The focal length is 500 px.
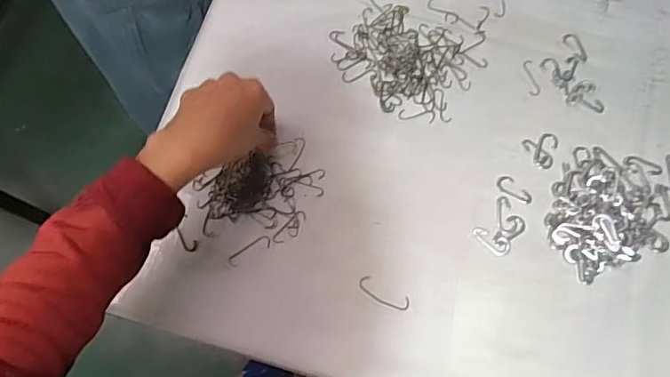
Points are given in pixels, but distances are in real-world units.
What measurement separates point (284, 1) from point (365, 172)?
8.44 inches

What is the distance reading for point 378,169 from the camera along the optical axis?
1.635 feet

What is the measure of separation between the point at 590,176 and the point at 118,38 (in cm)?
63.6

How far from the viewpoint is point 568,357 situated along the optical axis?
0.45m

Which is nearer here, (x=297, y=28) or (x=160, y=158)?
(x=160, y=158)

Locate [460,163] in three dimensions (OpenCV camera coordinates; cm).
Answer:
(12.7, -2.5, 50.1)

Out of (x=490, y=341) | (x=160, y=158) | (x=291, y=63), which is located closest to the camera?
(x=160, y=158)

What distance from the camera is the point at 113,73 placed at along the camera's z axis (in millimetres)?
831

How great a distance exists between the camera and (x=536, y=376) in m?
0.44

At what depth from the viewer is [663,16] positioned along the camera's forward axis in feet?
1.81

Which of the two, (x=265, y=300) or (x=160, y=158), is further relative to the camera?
(x=265, y=300)

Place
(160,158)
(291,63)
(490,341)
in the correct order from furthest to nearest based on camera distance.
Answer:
1. (291,63)
2. (490,341)
3. (160,158)

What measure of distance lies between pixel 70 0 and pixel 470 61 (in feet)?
1.69

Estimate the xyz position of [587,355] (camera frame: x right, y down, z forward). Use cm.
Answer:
(22.8, 15.0, 44.8)

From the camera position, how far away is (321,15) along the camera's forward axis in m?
0.55

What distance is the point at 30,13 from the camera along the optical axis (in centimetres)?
137.0

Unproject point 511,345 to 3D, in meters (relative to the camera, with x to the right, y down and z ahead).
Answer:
(0.160, 0.142, 0.450)

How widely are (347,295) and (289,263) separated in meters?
0.06

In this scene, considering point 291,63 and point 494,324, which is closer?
point 494,324

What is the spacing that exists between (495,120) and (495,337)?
0.21m

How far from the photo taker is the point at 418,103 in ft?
1.71

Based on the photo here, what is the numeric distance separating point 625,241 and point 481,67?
0.733 ft

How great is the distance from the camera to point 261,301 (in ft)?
1.51
